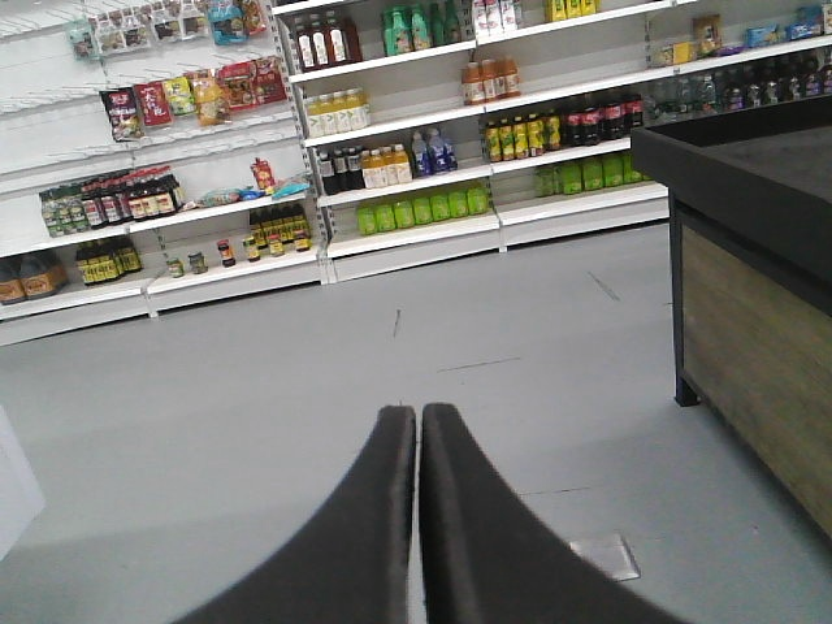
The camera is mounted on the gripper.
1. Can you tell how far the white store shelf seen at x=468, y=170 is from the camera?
3197 millimetres.
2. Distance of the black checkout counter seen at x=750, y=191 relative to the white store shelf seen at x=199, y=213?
2666 millimetres.
